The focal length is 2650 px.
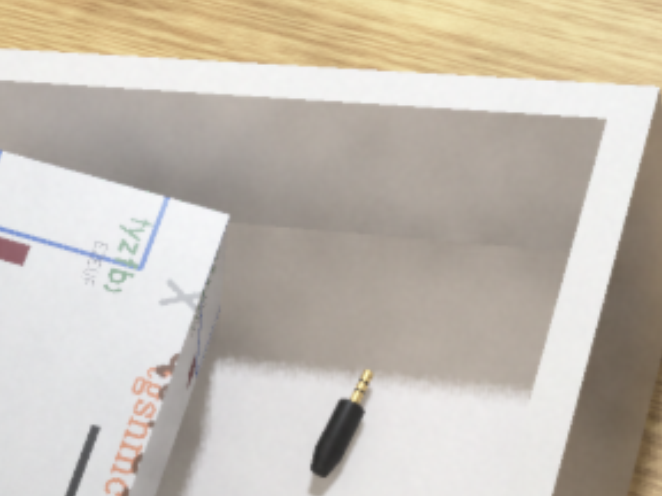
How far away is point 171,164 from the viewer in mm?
896

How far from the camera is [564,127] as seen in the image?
0.820 m

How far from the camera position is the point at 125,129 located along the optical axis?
886mm

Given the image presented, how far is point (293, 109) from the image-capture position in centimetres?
85.1

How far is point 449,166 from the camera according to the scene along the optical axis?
0.853 metres

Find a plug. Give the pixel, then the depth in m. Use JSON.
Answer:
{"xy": [339, 430], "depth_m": 0.843}
